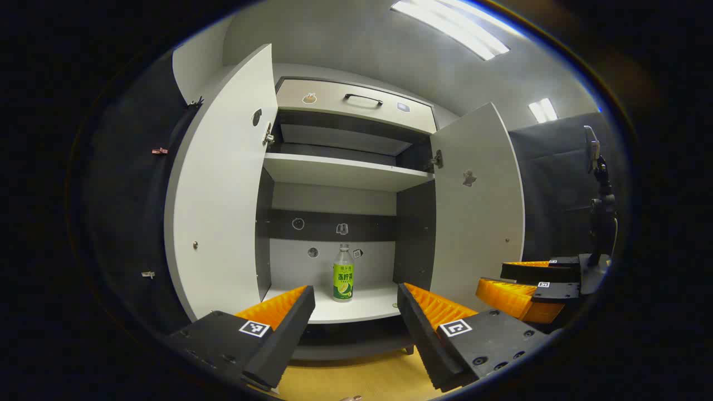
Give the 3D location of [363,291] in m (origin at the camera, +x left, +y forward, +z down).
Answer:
(-0.030, 0.588, 0.374)

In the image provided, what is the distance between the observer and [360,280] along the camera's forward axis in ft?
2.132

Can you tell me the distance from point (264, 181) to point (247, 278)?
0.314 metres

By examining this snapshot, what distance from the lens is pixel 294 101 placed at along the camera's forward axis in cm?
41.2

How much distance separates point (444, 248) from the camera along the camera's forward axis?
1.386 ft

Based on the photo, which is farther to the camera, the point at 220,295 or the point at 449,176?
the point at 449,176

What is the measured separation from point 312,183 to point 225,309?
535mm

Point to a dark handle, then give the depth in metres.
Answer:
(362, 96), 0.466 metres

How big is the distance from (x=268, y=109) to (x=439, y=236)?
22.56 inches

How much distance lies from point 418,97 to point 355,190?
1.710 m

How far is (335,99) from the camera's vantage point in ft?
1.451

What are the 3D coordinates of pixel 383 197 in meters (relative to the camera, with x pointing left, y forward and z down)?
(-0.114, 0.718, -0.020)

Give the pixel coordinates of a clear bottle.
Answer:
(343, 273)

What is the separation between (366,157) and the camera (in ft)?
2.378

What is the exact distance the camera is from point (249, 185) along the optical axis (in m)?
0.301

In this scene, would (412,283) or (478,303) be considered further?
(412,283)

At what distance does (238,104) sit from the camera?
18.1cm

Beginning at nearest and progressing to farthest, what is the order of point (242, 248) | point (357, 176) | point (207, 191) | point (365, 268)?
point (207, 191) < point (242, 248) < point (357, 176) < point (365, 268)

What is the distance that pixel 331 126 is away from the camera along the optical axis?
51.5 cm
